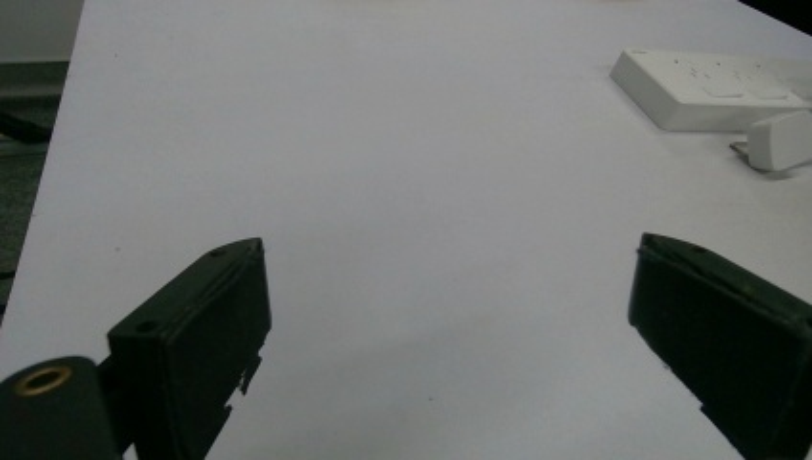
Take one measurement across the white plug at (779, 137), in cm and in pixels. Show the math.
Physical size ≈ 3.9 cm
Edge pixels: (776, 116), (785, 169)
Apparent size = √((785 − 776)² + (169 − 116)²) = 54 px
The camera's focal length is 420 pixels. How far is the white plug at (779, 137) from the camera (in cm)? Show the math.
Distance from the camera = focal length × physical size / apparent size = 420 × 3.9 / 54 = 30.3 cm
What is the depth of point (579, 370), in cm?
17.5
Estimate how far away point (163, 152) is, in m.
0.23
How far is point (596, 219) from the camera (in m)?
0.24
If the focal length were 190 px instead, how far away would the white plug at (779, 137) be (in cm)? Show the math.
Distance from the camera = focal length × physical size / apparent size = 190 × 3.9 / 54 = 13.7 cm
